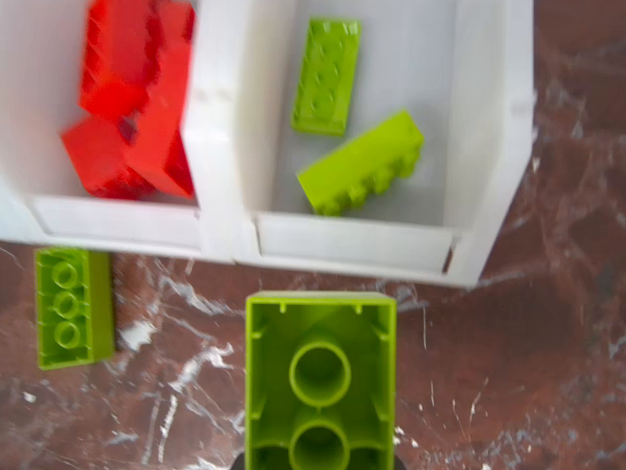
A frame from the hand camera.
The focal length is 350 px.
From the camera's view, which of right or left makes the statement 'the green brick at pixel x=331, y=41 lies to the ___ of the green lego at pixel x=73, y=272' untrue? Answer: left
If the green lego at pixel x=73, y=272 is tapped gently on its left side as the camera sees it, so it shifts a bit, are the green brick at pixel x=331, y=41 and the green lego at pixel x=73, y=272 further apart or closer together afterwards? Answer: closer together
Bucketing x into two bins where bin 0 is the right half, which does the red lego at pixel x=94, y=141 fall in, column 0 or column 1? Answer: column 1
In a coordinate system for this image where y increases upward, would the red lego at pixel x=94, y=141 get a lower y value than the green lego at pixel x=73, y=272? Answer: no
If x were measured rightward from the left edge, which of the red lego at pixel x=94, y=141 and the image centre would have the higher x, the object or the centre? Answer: the centre
